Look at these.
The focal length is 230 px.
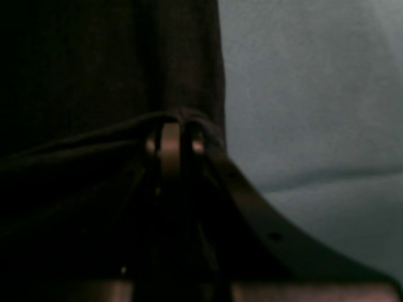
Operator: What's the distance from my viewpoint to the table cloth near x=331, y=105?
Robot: 18.4 centimetres
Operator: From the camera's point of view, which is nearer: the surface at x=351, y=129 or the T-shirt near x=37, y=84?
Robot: the T-shirt near x=37, y=84
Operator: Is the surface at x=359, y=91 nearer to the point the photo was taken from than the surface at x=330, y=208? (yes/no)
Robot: no
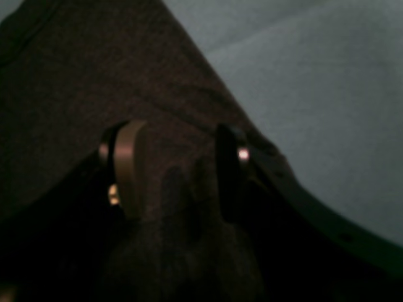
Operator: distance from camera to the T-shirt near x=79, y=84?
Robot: 16.1 centimetres
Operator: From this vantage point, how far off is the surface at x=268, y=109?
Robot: 13.8 centimetres
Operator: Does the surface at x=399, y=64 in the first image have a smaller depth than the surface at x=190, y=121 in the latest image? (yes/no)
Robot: no
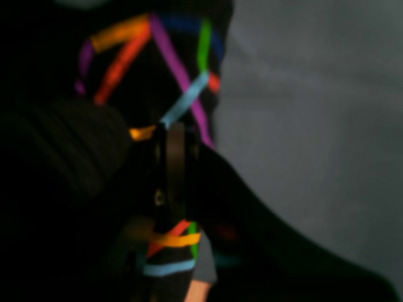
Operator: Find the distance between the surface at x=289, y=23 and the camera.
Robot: 17.6 centimetres
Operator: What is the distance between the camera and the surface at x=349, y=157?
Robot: 17.7 centimetres
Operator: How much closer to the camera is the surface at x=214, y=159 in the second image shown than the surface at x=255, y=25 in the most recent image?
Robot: 3.0 centimetres
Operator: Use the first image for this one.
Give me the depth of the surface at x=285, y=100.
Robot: 18.0 centimetres
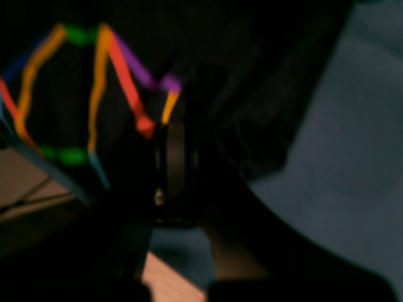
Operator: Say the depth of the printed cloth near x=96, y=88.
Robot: 13.8 centimetres
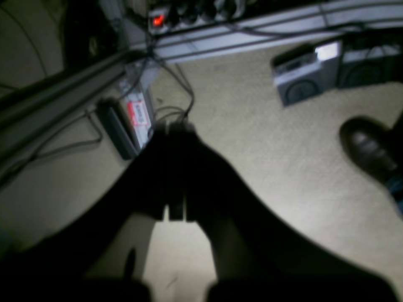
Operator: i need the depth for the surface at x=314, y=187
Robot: 77.9 centimetres
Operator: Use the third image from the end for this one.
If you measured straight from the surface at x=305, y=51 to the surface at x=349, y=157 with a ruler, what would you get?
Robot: 8.4 centimetres
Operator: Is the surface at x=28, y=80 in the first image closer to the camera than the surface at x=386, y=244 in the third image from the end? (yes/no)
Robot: yes
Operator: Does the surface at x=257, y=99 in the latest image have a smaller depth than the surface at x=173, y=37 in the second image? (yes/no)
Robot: no
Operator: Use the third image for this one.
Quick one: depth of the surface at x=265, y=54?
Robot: 17.3 centimetres
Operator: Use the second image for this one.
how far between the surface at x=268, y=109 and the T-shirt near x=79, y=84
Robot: 13.3 centimetres
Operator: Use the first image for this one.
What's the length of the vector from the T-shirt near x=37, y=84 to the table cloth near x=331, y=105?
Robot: 21.2 centimetres
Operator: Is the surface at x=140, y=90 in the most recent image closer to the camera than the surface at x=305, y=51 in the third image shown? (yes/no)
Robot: no
